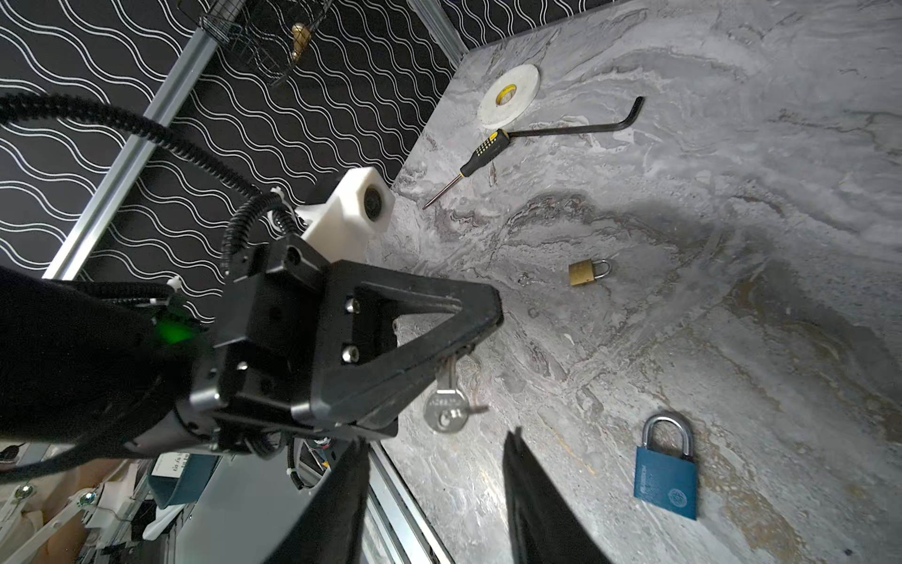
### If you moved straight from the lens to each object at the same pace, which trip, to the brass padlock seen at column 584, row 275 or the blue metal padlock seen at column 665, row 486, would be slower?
the brass padlock

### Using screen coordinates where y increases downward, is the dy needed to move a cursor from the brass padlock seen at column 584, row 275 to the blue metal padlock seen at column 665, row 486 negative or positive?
positive

